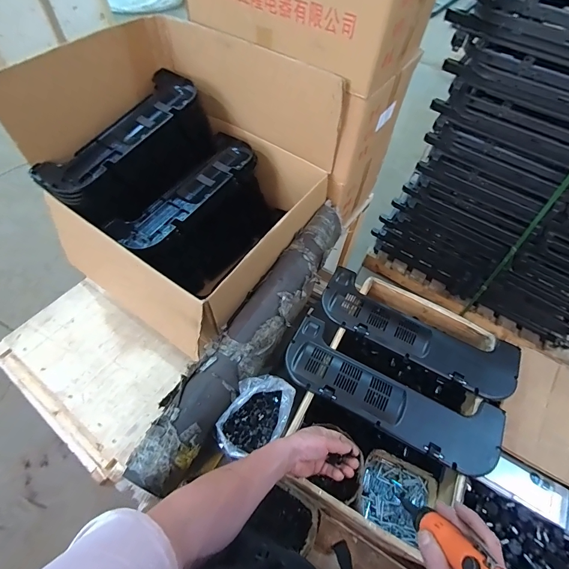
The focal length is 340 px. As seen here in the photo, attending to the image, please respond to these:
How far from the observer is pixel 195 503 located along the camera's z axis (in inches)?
18.43

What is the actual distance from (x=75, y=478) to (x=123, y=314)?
34.51 inches

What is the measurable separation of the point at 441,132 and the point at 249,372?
1136 mm

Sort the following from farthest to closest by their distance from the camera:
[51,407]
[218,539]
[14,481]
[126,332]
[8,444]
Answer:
[8,444]
[14,481]
[126,332]
[51,407]
[218,539]

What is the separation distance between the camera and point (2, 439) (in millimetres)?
1503

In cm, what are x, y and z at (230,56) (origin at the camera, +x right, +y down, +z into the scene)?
(-14.3, -60.3, 90.4)

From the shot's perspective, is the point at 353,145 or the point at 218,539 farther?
the point at 353,145

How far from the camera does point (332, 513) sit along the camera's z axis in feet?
2.35

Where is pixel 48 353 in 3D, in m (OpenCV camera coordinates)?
(-0.671, 0.197, 0.972)

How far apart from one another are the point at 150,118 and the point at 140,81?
7.06 inches

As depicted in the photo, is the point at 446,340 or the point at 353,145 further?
the point at 353,145

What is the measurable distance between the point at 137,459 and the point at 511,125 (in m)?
1.41

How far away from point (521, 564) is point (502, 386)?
0.35 meters

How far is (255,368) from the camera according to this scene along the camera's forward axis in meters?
0.80

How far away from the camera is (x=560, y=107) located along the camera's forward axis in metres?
1.01

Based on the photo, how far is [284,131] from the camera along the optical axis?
1.01 m

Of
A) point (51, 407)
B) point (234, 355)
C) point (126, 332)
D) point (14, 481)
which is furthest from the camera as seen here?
point (14, 481)

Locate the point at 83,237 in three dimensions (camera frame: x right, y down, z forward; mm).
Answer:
(-608, -141, 1037)

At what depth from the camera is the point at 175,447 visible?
673mm

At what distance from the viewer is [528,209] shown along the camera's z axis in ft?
4.10

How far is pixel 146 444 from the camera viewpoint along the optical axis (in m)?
0.68

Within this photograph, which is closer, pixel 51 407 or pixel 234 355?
pixel 234 355

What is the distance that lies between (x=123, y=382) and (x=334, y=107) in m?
0.90
